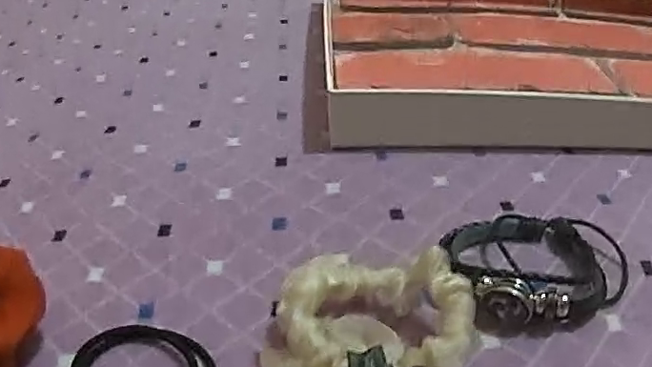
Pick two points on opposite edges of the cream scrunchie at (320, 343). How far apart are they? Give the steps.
True size ≈ 6.2 cm
Edges: (284, 340), (475, 336)
Size in the image = √((475 - 284)² + (340 - 336)²) = 191 px
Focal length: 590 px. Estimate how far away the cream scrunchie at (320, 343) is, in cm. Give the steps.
Depth = focal length × true size / size in the image = 590 × 6.2 / 191 = 19.2 cm
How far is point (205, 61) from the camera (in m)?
0.407
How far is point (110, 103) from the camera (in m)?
0.363
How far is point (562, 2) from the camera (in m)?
0.493
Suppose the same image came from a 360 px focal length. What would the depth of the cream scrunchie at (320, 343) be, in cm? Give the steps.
Depth = focal length × true size / size in the image = 360 × 6.2 / 191 = 11.7 cm
